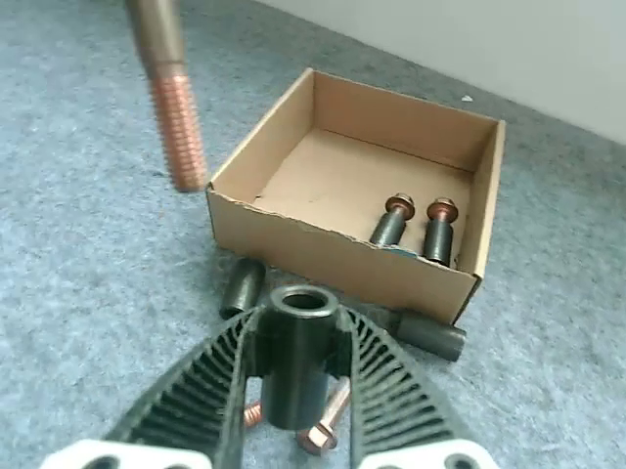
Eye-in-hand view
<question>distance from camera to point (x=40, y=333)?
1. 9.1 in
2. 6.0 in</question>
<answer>1</answer>
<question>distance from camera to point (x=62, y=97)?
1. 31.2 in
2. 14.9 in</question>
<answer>2</answer>
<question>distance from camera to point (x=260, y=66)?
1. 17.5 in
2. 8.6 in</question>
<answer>1</answer>
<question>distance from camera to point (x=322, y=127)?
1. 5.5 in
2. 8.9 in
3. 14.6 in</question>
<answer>3</answer>
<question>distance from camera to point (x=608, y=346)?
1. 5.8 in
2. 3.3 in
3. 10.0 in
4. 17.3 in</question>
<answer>3</answer>
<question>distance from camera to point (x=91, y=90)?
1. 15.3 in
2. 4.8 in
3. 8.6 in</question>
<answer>1</answer>
